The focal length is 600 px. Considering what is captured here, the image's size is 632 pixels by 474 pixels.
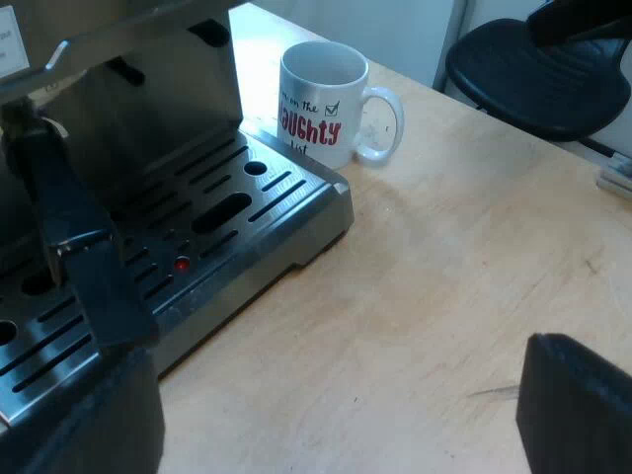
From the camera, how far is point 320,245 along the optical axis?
1.587ft

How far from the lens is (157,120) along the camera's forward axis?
0.455 m

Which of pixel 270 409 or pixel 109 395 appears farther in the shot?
pixel 270 409

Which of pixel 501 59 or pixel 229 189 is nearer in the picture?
pixel 229 189

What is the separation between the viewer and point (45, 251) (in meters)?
0.227

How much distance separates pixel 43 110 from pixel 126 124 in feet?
0.495

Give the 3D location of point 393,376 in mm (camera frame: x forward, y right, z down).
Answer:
(428, 50, 89)

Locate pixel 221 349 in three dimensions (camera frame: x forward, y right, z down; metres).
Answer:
(0.430, -0.073, 0.070)

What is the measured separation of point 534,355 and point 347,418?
30.5cm

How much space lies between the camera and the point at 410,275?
1.636ft

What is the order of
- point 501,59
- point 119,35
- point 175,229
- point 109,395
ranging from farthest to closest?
point 501,59 → point 175,229 → point 119,35 → point 109,395

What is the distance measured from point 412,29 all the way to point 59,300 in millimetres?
1168

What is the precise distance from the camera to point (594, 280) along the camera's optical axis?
1.686ft

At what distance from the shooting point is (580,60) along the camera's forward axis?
117.1cm

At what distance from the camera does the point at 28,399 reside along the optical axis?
1.089 feet

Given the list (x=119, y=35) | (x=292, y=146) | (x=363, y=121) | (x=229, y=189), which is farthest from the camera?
(x=363, y=121)

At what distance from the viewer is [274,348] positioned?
0.435 metres

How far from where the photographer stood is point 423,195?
57.3 cm

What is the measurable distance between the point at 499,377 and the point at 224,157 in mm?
274

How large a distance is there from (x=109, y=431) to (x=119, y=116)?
0.366m

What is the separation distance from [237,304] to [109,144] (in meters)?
0.146

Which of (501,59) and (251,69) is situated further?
(501,59)

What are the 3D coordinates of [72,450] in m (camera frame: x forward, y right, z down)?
(0.084, -0.035, 0.028)
